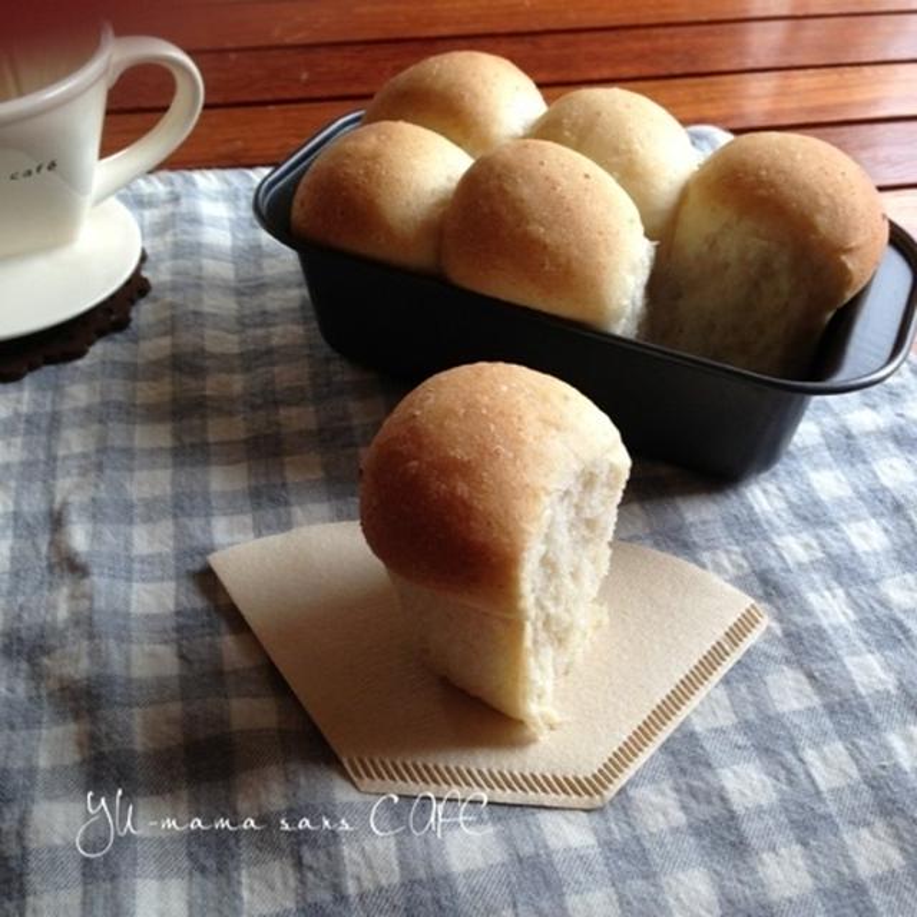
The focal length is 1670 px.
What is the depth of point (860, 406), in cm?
52.0
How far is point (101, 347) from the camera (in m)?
0.543
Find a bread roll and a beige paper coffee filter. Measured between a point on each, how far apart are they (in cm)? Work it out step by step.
Bread roll: at (497, 526), depth ≈ 40.2 cm
Beige paper coffee filter: at (443, 721), depth ≈ 43.2 cm
Gap in the image plane ≈ 5.3 cm
Depth gap = 43.2 − 40.2 = 3.0 cm
Distance = √(gap in the image plane² + depth gap²) = √(5.3² + 3.0²) = 6.1 cm
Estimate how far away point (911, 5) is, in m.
0.734
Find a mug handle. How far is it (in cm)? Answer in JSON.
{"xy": [165, 125], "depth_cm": 55.2}
